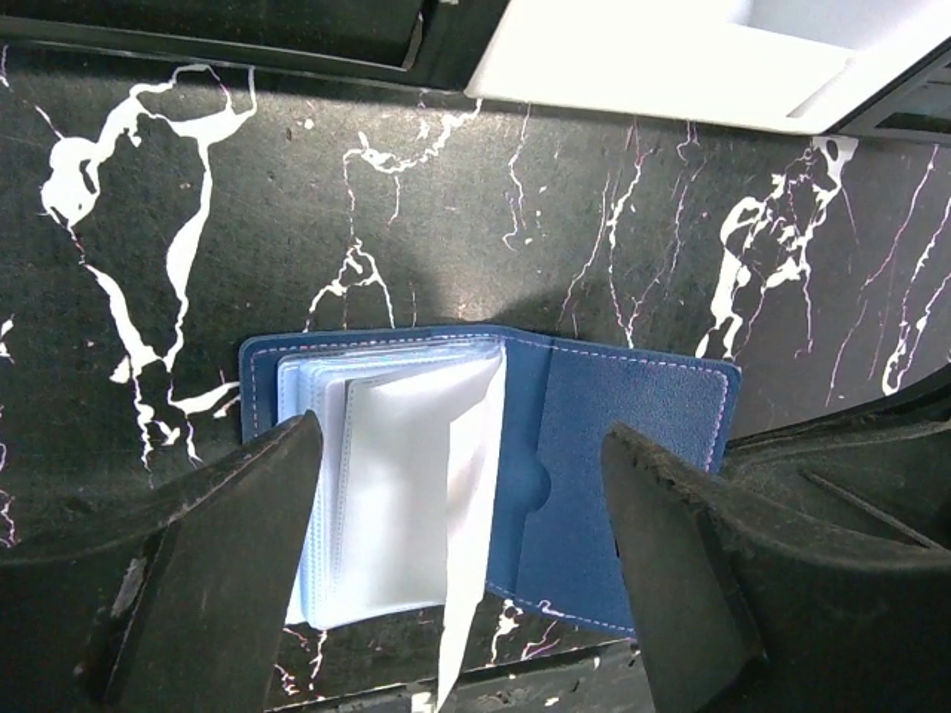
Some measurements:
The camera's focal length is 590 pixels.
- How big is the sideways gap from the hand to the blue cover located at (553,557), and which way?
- 33 millimeters to the right
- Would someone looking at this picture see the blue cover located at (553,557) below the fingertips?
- yes
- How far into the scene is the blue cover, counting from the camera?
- about 203 millimeters
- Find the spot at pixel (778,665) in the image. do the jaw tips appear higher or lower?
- higher
